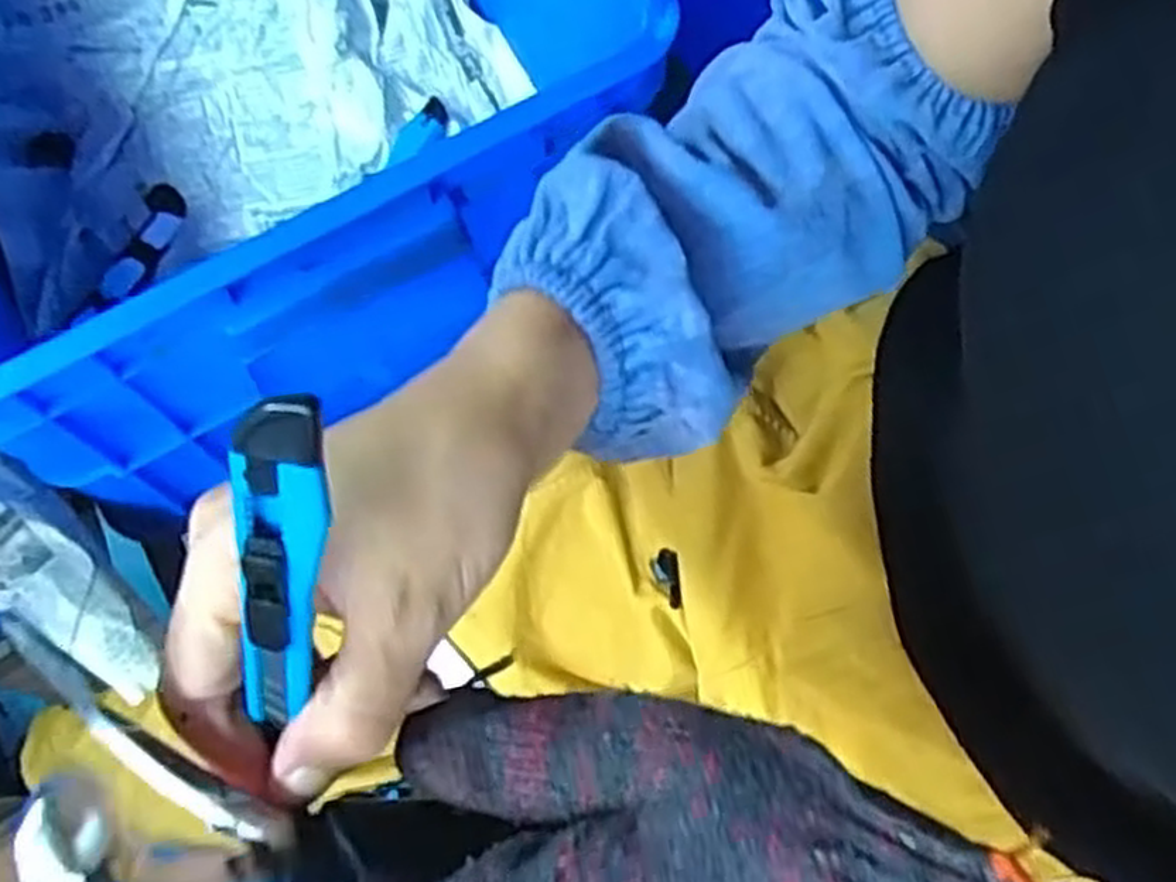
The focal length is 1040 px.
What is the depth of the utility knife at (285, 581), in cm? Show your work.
Edges: (272, 396), (292, 720)
Physical size parallel to the image plane ≈ 6.7 cm
Apparent size = sqrt((292 - 272)^2 + (720 - 396)^2) = 325 px
Depth = focal length * physical size / apparent size = 1040 * 6.7 / 325 = 21.4 cm
